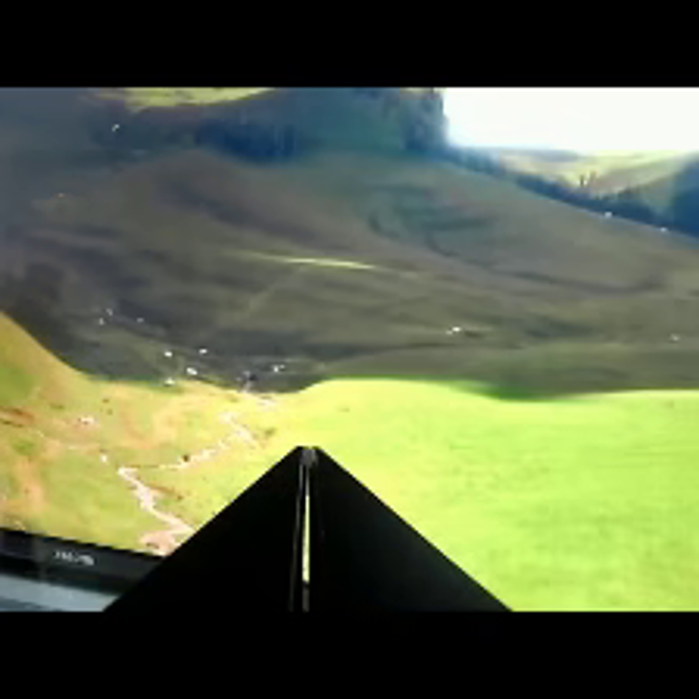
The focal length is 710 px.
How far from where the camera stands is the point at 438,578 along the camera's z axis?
0.468 feet
